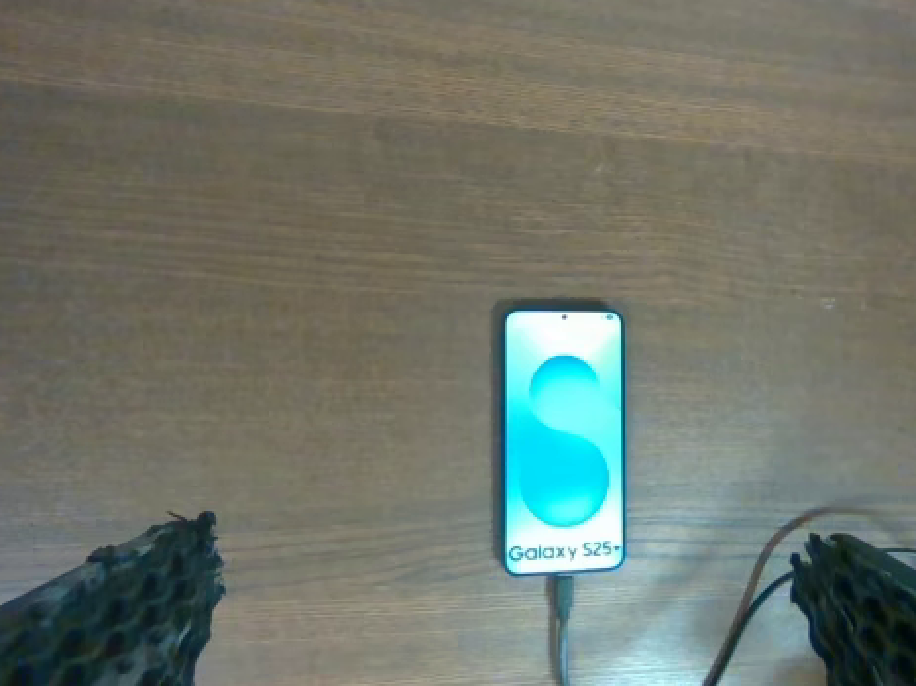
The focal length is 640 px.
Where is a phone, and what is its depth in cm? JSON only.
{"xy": [563, 398], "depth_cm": 38.6}
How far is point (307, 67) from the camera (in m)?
0.374
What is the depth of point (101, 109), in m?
0.349
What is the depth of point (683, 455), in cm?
41.1
